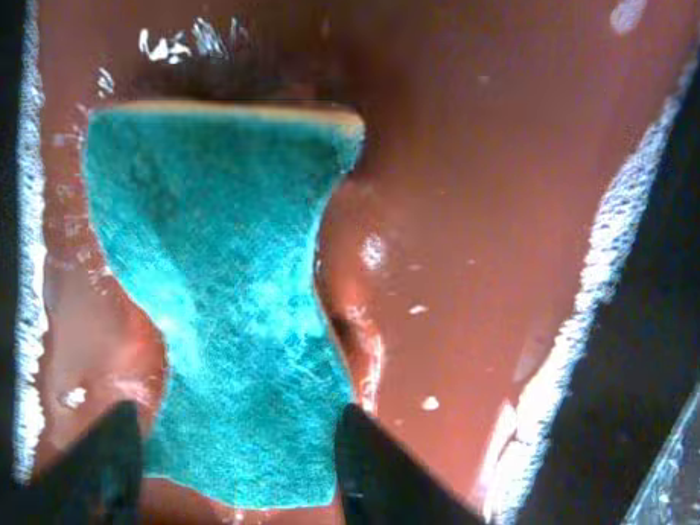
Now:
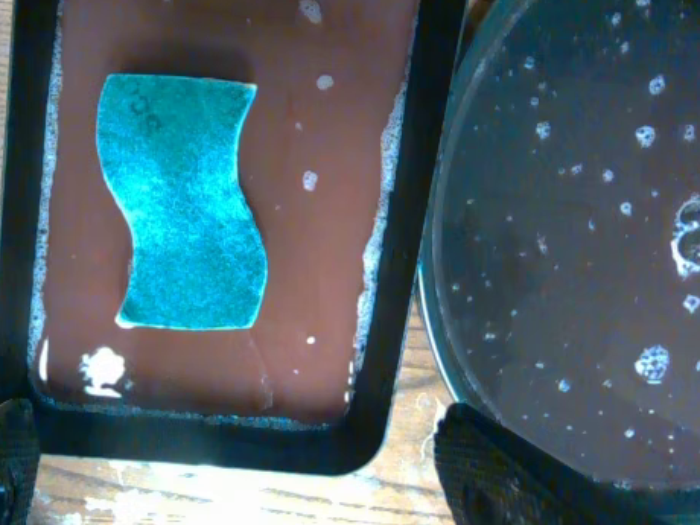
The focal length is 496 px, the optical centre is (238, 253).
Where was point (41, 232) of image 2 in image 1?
[23, 321]
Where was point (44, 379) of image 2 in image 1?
hidden
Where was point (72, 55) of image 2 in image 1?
[56, 50]
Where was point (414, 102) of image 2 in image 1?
[689, 145]
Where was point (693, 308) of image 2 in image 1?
out of view
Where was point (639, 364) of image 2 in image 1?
out of view
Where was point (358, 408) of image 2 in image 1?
out of view
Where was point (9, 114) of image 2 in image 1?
out of view
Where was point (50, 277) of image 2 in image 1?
[43, 376]
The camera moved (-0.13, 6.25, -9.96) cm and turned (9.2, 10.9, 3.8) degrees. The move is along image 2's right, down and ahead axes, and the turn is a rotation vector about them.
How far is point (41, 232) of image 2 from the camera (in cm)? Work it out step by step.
Same point in image 1: (23, 321)
Lens distortion: small
Corrected for the turn = (23, 321) rotated by (-9.2, -10.9, -3.8) degrees = (-104, 438)
Disparity in y = 438 - 232 = 206 px
Pixels from centre = 438 - 253 = 185 px
Depth = (focal length × move down - pixels from centre × move ahead) / disparity = (496 × 6.25 - 185 × (-9.96)) / 206 = (3100 - (-1842.6)) / 206 = 4942.6 / 206 = 24.0 cm
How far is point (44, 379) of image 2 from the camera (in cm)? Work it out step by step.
Same point in image 1: hidden, so can't triangulate
Depth by eye ≈ 25.7 cm
